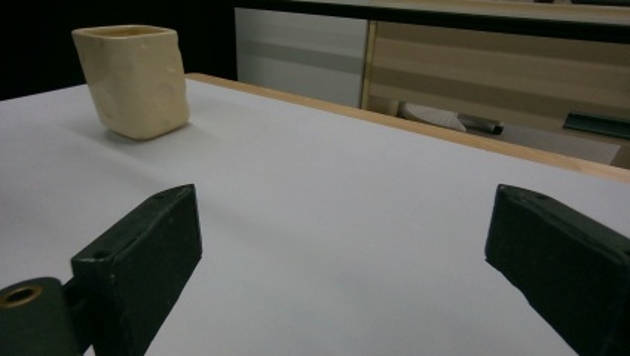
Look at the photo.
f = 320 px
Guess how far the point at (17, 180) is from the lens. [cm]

28.8

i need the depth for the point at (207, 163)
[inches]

12.9

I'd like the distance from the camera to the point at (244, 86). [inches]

24.4

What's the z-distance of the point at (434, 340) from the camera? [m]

0.174

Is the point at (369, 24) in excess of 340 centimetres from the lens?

No

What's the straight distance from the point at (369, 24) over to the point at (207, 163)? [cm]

132.2

